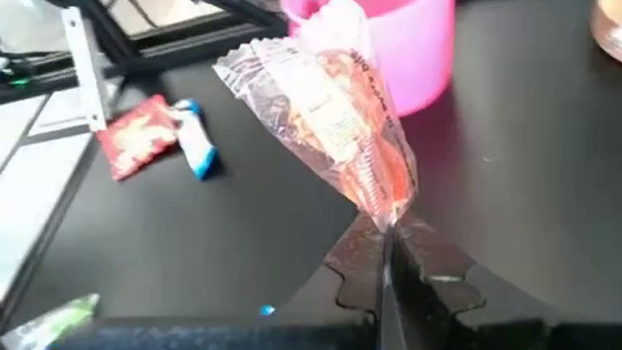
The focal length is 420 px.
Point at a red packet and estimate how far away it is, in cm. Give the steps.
Location: (139, 135)
Endpoints: (107, 157), (169, 116)
Apparent size = sqrt((169 - 107)^2 + (157 - 116)^2) = 74 px
Physical size ≈ 8.5 cm
Depth = focal length * physical size / apparent size = 420 * 8.5 / 74 = 48.2 cm
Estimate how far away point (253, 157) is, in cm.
41.2
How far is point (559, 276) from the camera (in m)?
0.263
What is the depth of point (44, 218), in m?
0.446
